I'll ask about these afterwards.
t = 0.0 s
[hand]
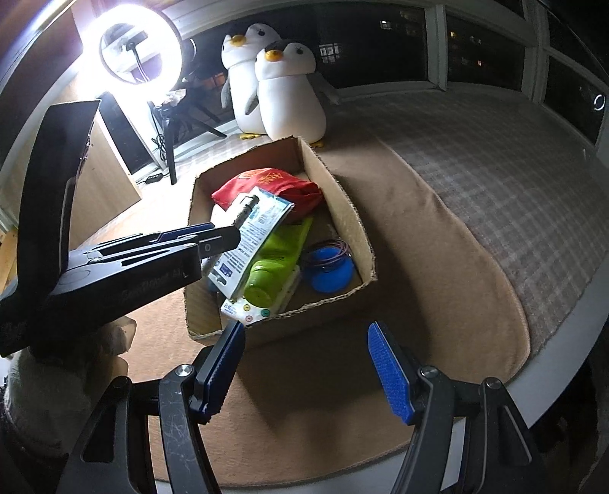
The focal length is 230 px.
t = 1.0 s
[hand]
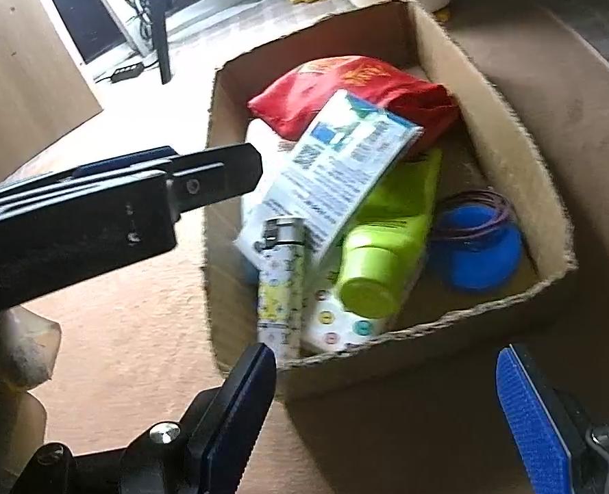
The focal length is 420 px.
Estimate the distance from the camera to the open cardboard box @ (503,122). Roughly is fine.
0.20 m.
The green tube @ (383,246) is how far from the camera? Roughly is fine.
0.19 m.
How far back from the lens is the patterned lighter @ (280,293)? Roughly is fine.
0.21 m.
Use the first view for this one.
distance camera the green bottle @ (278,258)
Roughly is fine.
0.21 m.
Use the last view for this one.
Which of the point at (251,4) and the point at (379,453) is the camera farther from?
The point at (251,4).
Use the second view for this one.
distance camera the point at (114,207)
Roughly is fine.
0.09 m.
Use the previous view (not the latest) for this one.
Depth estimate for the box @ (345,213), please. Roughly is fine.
0.23 m.
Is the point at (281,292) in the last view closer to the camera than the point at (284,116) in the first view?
Yes.
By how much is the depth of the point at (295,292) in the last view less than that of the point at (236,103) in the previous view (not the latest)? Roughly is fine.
0.21 m.
